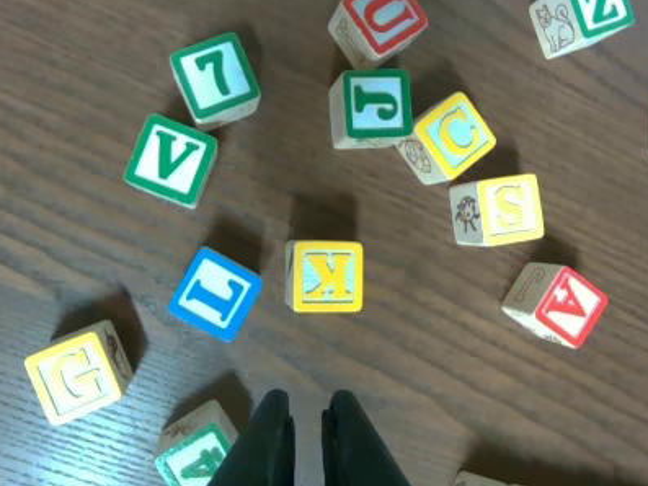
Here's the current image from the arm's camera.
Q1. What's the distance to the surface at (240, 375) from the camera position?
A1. 0.251 m

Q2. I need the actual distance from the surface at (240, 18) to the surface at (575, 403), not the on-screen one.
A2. 0.260 m

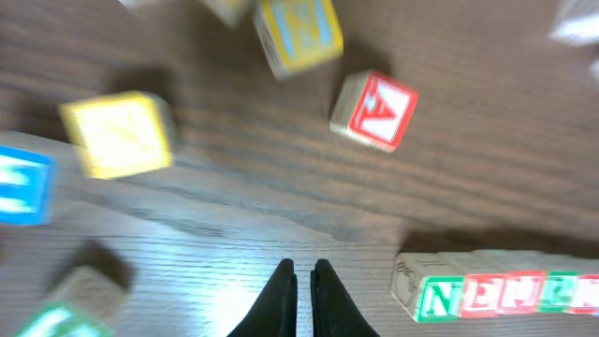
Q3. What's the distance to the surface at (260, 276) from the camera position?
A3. 0.182 m

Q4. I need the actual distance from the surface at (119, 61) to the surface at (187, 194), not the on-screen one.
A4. 0.073 m

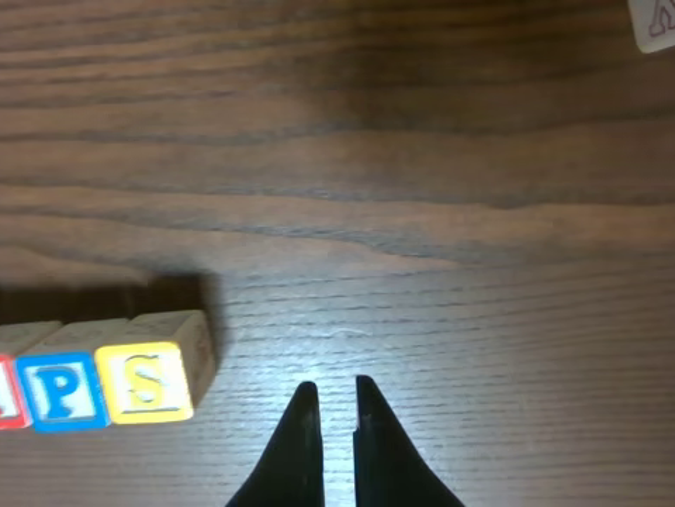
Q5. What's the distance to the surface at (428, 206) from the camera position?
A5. 0.166 m

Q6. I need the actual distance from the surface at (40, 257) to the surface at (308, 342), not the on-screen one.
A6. 0.113 m

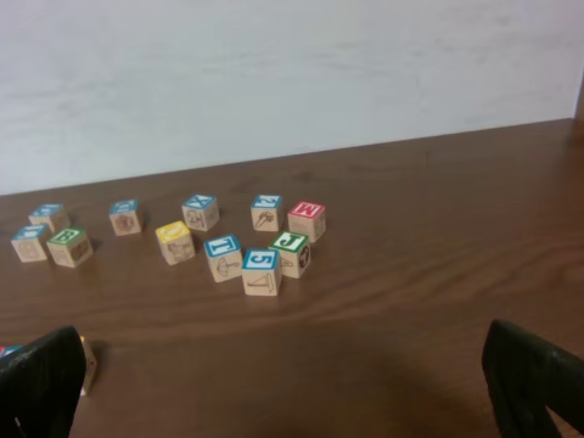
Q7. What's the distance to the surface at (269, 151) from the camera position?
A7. 0.616 m

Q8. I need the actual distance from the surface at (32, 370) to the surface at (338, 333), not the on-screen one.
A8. 0.261 m

